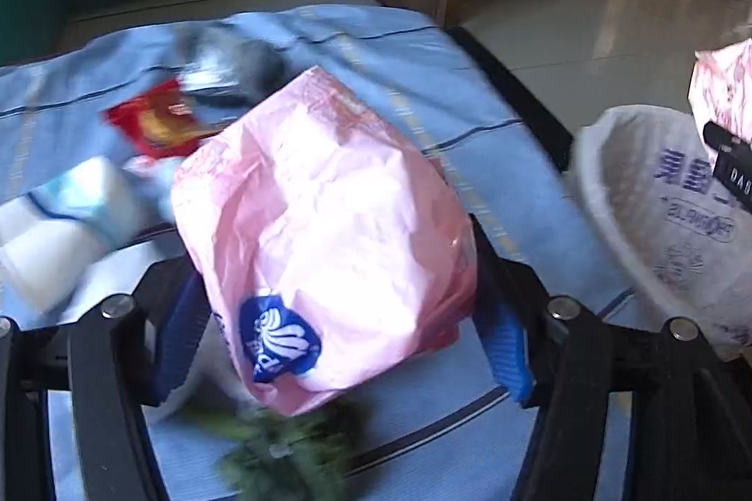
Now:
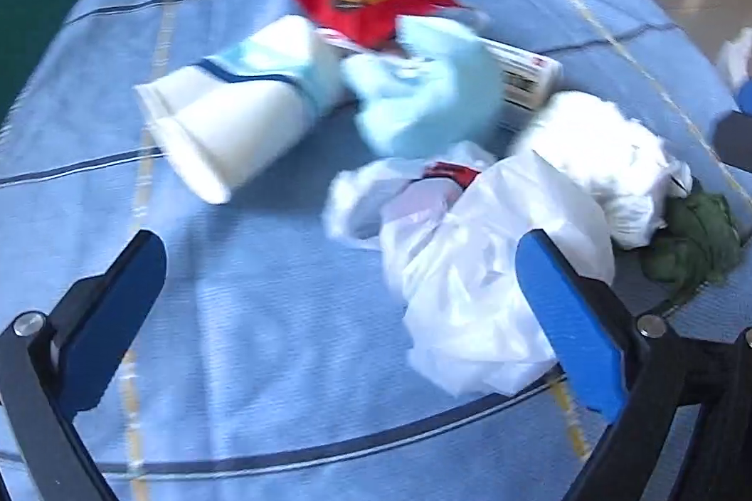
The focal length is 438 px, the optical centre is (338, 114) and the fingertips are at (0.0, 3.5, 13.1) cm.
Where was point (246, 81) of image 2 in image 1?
[56, 219]
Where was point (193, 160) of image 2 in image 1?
[15, 286]
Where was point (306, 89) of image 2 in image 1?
[102, 227]
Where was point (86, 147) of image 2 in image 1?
out of view
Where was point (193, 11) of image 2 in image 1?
[49, 121]
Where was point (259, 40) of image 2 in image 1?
[74, 175]
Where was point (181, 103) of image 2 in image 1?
[8, 236]
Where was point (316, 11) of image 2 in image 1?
[136, 139]
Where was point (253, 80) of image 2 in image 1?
[60, 219]
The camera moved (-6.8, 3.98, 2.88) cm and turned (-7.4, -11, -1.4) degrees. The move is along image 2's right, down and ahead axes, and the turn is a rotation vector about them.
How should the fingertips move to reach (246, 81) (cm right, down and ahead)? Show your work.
In image 1: (56, 219)
Lens distortion: too large to triangulate
Estimated depth: about 18.9 cm
Right of the camera = (x - centre x) * depth / focal length = (246 - 338) * 18.9 / 438 = -4.0 cm
Down from the camera = (y - centre y) * depth / focal length = (81 - 114) * 18.9 / 438 = -1.4 cm
Offset = (right, down, depth) - fingertips = (-4.0, -1.4, 18.9) - (0.0, 3.5, 13.1) = (-4.0, -4.9, 5.8) cm
Between the fingers? no
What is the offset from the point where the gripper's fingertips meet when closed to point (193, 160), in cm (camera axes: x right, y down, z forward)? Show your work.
In image 1: (15, 286)
Lens distortion: too large to triangulate
Estimated depth: about 15.8 cm
Right of the camera: about -5.5 cm
Down from the camera: about 1.7 cm
Offset = (right, down, depth) - fingertips = (-5.5, 1.7, 15.8) - (0.0, 3.5, 13.1) = (-5.5, -1.8, 2.7) cm
Between the fingers? no
